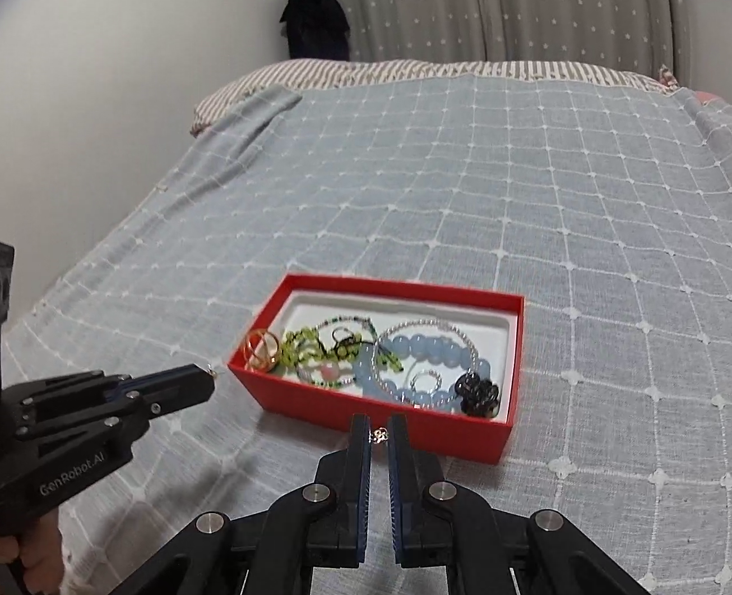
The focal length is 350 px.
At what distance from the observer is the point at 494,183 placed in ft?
1.50

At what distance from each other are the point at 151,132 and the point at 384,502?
1.80 m

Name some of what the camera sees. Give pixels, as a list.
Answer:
- gold ring [260,349]

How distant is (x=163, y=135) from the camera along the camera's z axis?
136.2 cm

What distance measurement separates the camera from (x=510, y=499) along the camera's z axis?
6.31 inches

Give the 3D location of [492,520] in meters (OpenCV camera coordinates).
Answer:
(0.028, 0.048, 0.060)

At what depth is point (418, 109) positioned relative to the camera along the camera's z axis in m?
0.71

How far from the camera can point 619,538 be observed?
0.390 ft

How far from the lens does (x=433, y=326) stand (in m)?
0.22

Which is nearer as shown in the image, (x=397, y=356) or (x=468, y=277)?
(x=397, y=356)

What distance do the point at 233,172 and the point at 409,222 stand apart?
1.681 ft

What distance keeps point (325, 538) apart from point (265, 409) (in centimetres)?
19.6

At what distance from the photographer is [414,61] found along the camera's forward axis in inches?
31.51

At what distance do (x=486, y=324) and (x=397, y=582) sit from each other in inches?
6.68

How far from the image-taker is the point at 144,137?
1272 millimetres

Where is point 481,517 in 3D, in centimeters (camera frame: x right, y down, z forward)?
(2.5, 4.8, 6.2)

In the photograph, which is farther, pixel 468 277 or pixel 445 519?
pixel 468 277

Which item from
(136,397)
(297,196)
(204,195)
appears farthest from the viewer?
(204,195)
